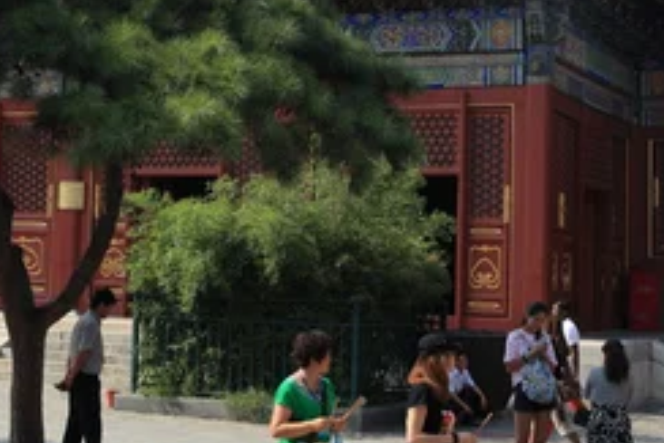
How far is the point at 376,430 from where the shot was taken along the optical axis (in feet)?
49.8

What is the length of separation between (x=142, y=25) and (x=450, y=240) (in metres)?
10.0

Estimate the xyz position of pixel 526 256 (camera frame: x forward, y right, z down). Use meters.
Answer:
(18.22, 2.33, 0.42)

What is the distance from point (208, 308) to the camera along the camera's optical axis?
16.0m

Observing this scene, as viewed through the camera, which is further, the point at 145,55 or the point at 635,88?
the point at 635,88

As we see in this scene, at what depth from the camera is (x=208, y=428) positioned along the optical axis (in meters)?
14.8

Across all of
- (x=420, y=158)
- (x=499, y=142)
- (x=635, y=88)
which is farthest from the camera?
(x=635, y=88)

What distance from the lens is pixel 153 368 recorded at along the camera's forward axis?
53.4 ft

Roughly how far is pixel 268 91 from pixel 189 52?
0.54 metres

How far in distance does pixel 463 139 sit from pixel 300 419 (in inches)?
465

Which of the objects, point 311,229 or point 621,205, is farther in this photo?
point 621,205

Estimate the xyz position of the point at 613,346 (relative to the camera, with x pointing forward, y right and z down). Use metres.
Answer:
(10.20, 1.87, 0.83)

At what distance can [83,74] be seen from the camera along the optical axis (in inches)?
355

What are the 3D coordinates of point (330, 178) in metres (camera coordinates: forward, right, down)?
(16.17, -0.02, -0.47)

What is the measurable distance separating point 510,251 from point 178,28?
29.4ft

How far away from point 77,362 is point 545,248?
8.78 meters

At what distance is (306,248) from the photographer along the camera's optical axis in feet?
51.2

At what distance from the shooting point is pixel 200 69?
9.03 meters

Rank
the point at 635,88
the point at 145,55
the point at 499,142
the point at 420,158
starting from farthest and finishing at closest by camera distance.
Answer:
the point at 635,88 → the point at 499,142 → the point at 420,158 → the point at 145,55

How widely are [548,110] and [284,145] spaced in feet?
29.3

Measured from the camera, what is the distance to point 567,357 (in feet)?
41.2

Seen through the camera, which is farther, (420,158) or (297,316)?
(297,316)

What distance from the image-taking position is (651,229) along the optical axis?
864 inches
